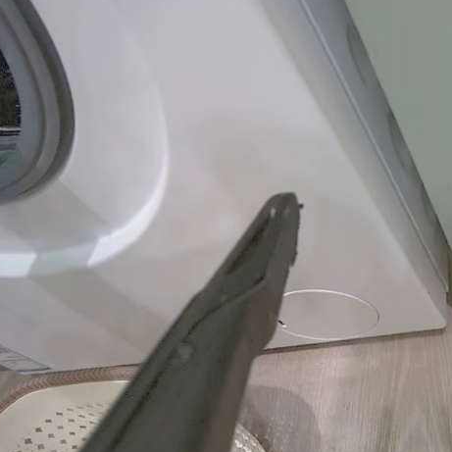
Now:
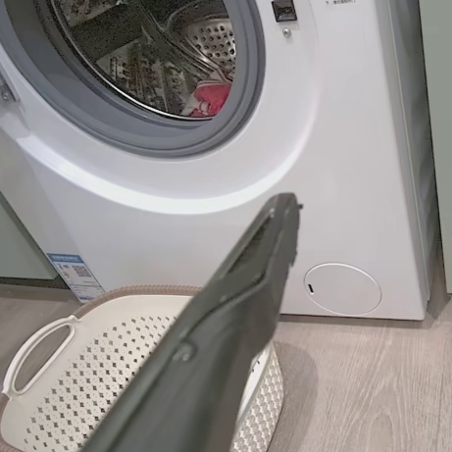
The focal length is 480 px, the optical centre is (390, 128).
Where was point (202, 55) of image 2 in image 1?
hidden
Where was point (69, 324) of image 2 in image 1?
out of view
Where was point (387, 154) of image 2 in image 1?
[313, 131]
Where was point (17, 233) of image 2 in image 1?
out of view
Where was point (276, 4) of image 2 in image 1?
out of view
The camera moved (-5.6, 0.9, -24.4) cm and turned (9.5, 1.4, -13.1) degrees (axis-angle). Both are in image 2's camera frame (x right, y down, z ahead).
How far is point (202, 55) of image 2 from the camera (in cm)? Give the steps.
In image 1: hidden, so can't triangulate
Estimated depth ~ 86.4 cm
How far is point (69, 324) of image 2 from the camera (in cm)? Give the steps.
In image 1: out of view, so can't triangulate
Estimated depth ~ 60.7 cm
